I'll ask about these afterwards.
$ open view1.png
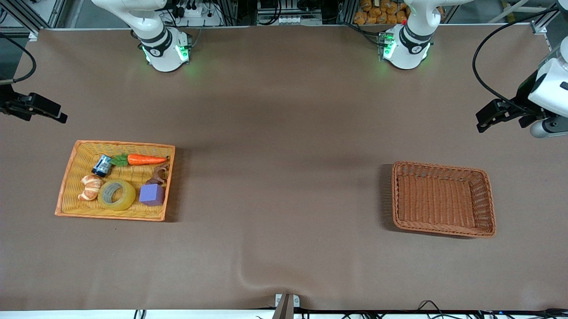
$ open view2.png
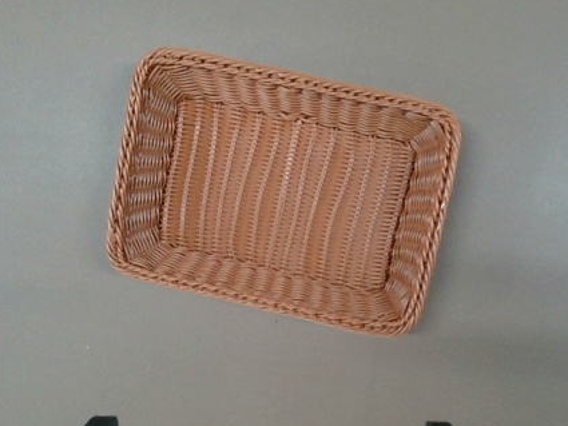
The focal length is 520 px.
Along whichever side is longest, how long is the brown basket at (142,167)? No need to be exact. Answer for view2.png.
0.34m.

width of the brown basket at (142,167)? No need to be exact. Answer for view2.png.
Best guess: 0.24m.

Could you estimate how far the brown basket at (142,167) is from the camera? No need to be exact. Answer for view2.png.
Close to 0.57m.

